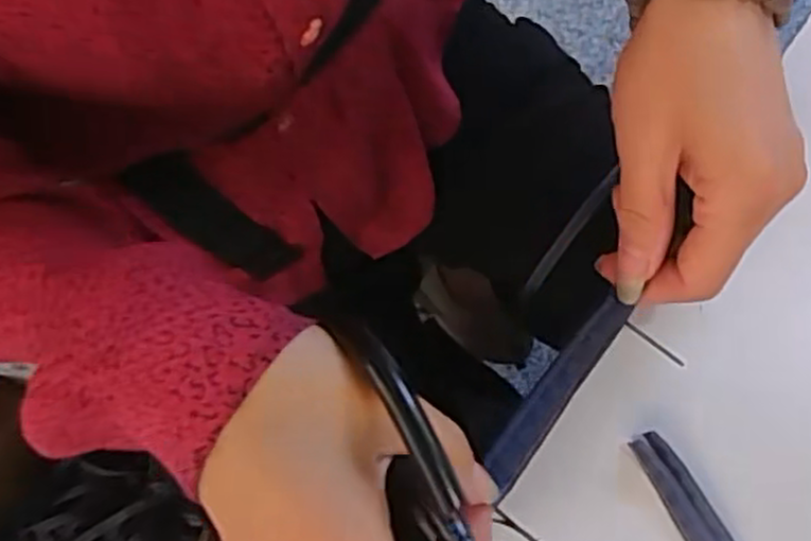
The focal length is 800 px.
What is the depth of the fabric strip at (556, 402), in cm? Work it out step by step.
Edge pixels: (617, 299), (492, 480)
Physical size ≈ 8.2 cm
Size in pixels = √((617 − 492)² + (480 − 299)²) = 220 px
Depth = focal length × physical size / size in pixels = 800 × 8.2 / 220 = 29.8 cm
